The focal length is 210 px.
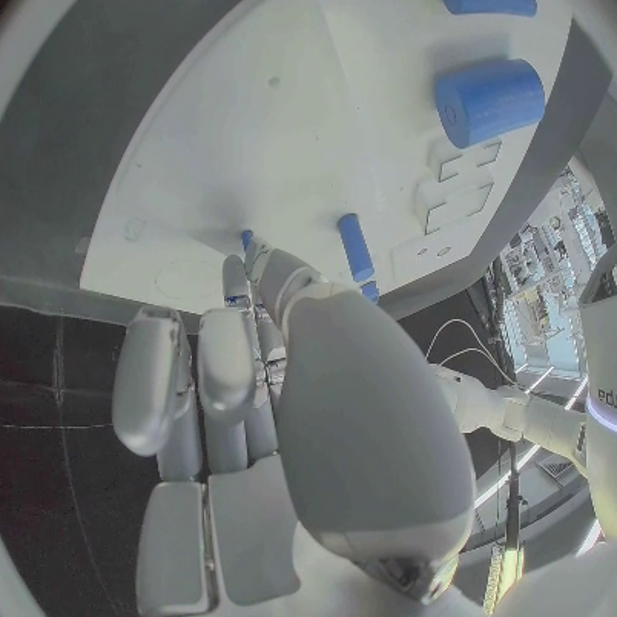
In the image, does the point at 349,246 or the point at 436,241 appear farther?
the point at 436,241

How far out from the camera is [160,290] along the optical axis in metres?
0.181

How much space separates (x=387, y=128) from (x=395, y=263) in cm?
18.0

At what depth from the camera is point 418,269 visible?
308 mm

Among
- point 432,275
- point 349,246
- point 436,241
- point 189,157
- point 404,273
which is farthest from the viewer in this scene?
point 432,275

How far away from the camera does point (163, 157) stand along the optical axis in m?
0.079

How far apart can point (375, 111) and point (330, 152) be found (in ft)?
0.106

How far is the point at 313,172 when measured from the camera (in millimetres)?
121

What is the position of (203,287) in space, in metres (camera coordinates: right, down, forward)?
(-0.111, -0.019, 0.203)

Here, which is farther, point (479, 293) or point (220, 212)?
point (479, 293)

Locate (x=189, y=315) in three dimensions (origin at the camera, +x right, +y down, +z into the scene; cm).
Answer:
(-15.6, 0.6, 24.7)

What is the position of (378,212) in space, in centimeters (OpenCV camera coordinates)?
(6.1, -6.9, 17.0)

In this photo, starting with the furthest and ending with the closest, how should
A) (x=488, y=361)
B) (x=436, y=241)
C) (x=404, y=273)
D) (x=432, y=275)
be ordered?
(x=488, y=361) > (x=432, y=275) > (x=404, y=273) > (x=436, y=241)

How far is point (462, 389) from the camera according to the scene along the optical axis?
347 millimetres

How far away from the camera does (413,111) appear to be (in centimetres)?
9.1

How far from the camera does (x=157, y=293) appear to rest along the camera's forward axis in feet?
0.602

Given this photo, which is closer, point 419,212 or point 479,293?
point 419,212

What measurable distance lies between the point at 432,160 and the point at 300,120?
0.102 metres

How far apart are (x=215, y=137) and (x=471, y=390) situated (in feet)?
1.714

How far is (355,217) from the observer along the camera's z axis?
153 mm

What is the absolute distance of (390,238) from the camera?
0.694ft

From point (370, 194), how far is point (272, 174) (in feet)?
0.255

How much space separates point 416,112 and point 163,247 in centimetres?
19.0
